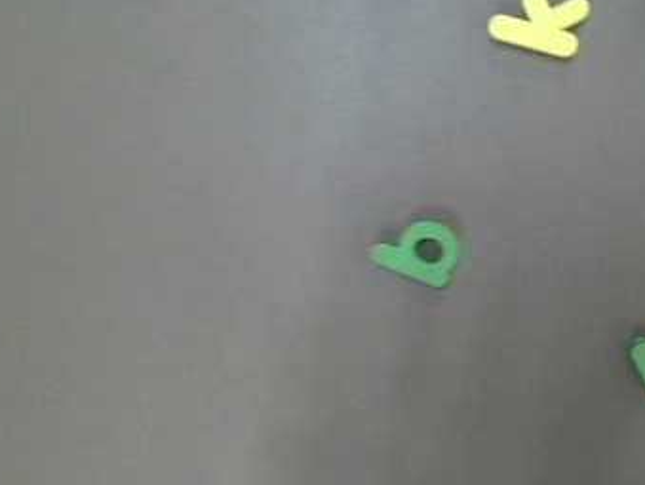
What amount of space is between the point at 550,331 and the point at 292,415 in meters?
0.117

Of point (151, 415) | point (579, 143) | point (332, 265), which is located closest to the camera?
point (579, 143)

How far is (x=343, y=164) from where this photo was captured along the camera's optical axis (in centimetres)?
30.2

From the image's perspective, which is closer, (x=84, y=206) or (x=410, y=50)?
(x=410, y=50)

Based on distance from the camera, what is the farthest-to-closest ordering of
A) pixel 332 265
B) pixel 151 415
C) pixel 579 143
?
pixel 151 415
pixel 332 265
pixel 579 143

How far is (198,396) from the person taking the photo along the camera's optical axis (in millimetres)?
325

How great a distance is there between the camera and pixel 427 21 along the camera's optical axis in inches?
11.39

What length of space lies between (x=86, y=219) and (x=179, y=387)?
0.267ft

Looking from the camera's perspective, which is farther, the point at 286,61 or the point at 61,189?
the point at 61,189

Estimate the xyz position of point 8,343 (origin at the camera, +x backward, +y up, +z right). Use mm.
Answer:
(-336, -45, -137)

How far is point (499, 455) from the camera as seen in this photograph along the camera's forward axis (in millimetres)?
308

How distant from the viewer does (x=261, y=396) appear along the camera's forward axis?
32.1 cm

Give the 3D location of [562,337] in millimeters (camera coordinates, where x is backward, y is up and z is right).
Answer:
(-297, -40, 100)

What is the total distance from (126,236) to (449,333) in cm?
14.2

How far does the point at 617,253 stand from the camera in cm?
28.9

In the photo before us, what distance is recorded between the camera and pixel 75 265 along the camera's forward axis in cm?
32.6

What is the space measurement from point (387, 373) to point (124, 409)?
0.118 m

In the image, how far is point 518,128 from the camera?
0.289m

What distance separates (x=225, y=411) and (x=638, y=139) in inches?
8.14

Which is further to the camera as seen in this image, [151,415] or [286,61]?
[151,415]

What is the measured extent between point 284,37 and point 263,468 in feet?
0.602

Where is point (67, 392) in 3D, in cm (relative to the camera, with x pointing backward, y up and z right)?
(-33.5, -6.7, -11.2)

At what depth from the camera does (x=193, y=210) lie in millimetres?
314
